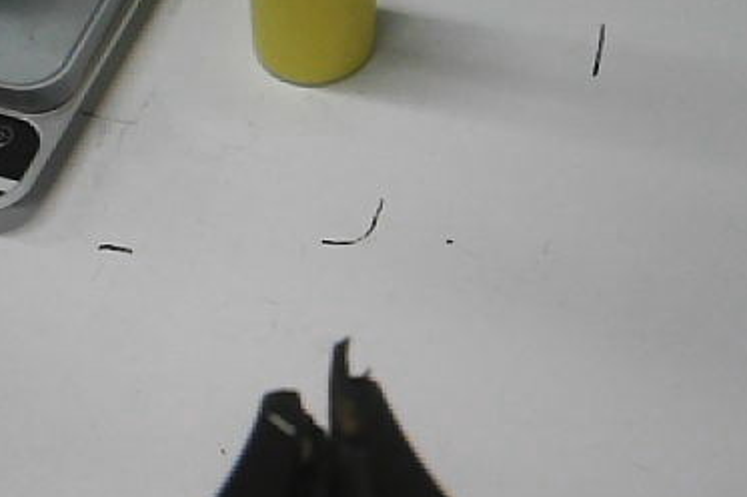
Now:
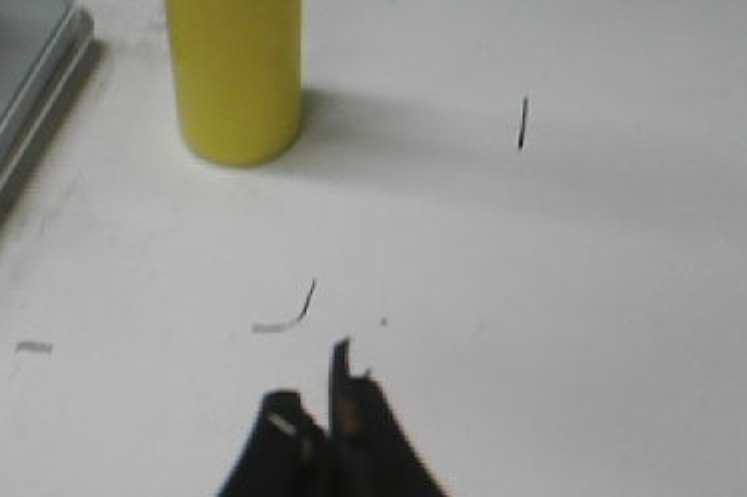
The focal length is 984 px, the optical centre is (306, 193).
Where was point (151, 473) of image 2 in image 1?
[222, 375]
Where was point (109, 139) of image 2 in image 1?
[185, 53]
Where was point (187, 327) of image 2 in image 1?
[258, 239]
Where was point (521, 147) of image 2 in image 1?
[595, 74]
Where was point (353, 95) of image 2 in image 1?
[427, 16]
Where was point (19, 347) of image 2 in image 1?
[101, 249]
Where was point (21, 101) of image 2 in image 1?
[102, 13]
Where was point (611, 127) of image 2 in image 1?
[688, 57]
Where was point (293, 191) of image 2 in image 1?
[364, 111]
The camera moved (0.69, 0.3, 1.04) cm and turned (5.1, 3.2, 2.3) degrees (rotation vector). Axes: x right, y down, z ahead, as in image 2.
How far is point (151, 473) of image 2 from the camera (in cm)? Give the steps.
In image 1: (222, 375)
Lens distortion: small
Corrected for the turn = (222, 375) rotated by (-5.1, -3.2, -2.3) degrees = (173, 473)
Shift in x = 173 - 151 = 22 px
Pixels from centre = 173 - 306 = -133 px
Depth = (focal length * move right - pixels from centre * move ahead) / shift = (984 * 0.69 - (-133) * 1.04) / 22 = (678.96 - (-138.32)) / 22 = 817.28 / 22 = 37.1 cm
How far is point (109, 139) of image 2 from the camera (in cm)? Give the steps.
In image 1: (185, 53)
Lens distortion: small
Corrected for the turn = (185, 53) rotated by (-5.1, -3.2, -2.3) degrees = (126, 147)
Shift in x = 126 - 109 = 17 px
Pixels from centre = 126 - 306 = -180 px
Depth = (focal length * move right - pixels from centre * move ahead) / shift = (984 * 0.69 - (-180) * 1.04) / 17 = (678.96 - (-187.2)) / 17 = 866.16 / 17 = 51.0 cm
